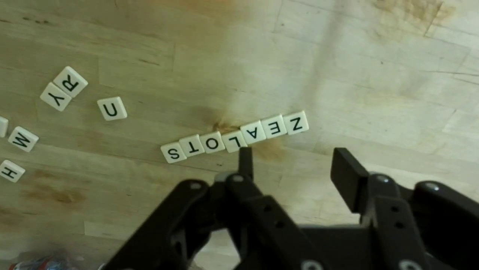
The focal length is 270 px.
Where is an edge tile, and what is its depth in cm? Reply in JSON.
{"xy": [2, 126], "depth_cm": 23.4}
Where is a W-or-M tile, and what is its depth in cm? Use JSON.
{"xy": [23, 139], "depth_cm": 24.0}
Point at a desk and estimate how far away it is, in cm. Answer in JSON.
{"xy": [347, 82], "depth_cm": 22.1}
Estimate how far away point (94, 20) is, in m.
0.196
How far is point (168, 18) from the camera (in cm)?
19.6
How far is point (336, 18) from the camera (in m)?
0.196
